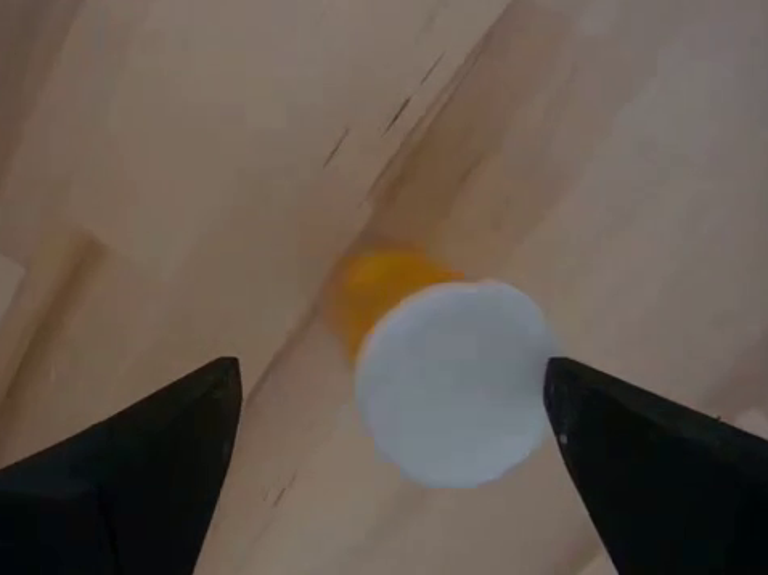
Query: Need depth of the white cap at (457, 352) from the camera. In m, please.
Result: The depth is 0.105 m.
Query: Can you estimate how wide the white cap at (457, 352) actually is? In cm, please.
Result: It's about 3.8 cm across.
